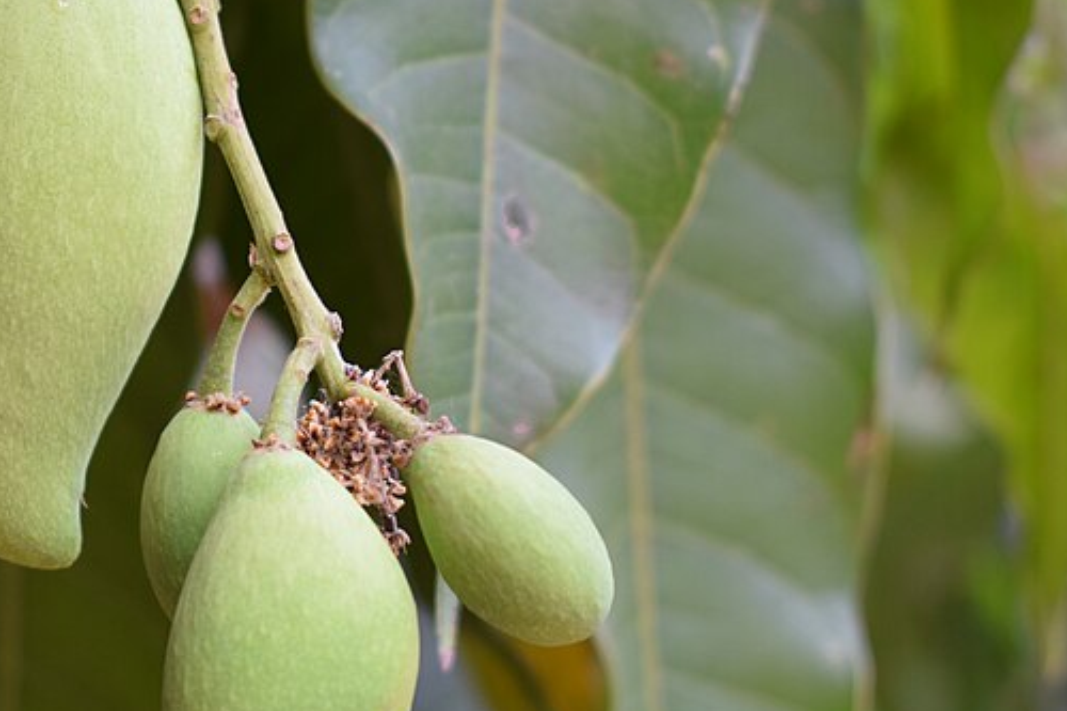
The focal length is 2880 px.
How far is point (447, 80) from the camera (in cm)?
59.1
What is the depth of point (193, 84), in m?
0.451
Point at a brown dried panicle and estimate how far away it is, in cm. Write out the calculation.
Pixel: (359, 457)
Edge pixels: (319, 400), (408, 543)
Size in pixels = √((408 - 319)² + (543 - 400)²) = 168 px
Actual size ≈ 2.6 cm
Distance = focal length × actual size / size in pixels = 2880 × 2.6 / 168 = 44.6 cm
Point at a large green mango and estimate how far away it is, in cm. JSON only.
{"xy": [22, 206], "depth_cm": 43.5}
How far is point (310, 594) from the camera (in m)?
0.412
